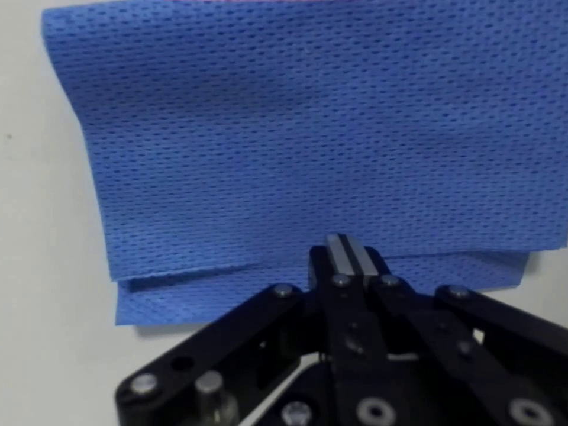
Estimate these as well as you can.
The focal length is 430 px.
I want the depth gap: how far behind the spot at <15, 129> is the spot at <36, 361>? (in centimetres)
Something like 4.4 centimeters.
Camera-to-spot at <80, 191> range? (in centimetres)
Roughly 18.2 centimeters from the viewpoint.
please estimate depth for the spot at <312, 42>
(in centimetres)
14.8 centimeters from the camera.
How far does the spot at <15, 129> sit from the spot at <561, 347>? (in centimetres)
19.6 centimeters or so.
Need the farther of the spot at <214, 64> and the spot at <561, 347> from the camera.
That would be the spot at <214, 64>.
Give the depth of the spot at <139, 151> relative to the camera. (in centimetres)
16.1 centimeters from the camera.
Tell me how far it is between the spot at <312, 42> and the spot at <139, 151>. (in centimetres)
Around 7.4 centimeters, point to point.
